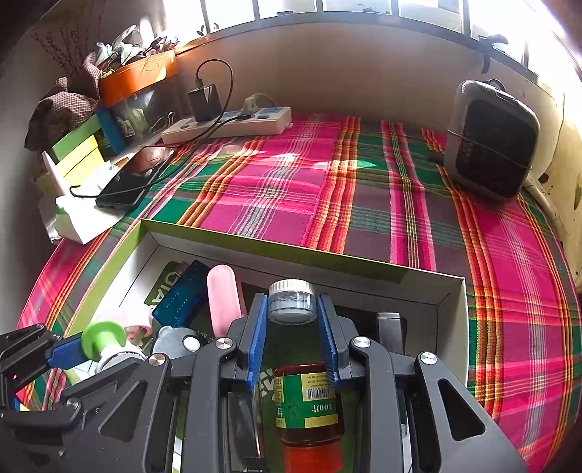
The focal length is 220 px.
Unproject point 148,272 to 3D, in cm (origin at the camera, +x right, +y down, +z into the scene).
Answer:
(-12.2, 2.5, 16.6)

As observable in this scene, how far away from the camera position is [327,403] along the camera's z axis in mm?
75

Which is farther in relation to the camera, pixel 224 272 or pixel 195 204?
pixel 195 204

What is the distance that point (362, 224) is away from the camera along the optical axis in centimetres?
18.0

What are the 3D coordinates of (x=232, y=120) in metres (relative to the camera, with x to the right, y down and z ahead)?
(-0.094, -0.203, 0.321)

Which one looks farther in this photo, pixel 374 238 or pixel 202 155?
pixel 202 155

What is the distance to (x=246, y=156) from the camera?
0.896ft

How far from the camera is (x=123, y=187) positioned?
0.783 feet

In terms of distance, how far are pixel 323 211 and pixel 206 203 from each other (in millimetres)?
119

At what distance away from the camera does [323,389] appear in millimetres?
79

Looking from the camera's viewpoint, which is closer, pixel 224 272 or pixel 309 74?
pixel 224 272

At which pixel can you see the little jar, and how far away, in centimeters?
(292, 301), 11.2 centimeters

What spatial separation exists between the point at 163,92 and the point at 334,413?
66.6 cm

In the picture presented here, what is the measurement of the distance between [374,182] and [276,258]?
14.5cm

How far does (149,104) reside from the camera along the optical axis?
392mm

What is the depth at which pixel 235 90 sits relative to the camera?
1.370 ft

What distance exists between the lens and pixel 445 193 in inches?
7.80

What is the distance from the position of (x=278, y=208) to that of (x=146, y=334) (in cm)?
15.3
